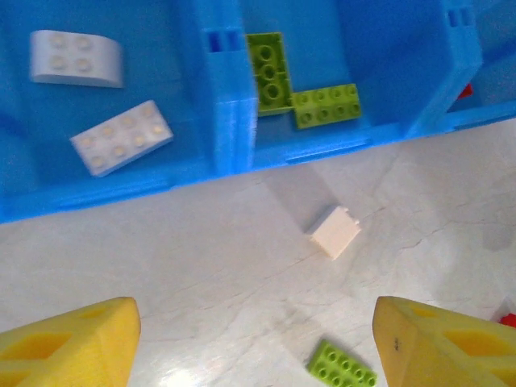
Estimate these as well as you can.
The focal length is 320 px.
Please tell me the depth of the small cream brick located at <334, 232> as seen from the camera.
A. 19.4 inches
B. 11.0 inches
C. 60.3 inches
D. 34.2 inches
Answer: B. 11.0 inches
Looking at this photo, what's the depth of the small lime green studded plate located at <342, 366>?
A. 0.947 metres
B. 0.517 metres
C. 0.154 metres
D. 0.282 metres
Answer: D. 0.282 metres
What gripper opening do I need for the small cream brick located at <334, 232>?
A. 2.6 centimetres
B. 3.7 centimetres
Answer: B. 3.7 centimetres
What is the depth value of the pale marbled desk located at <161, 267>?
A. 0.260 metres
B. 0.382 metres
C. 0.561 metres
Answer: A. 0.260 metres
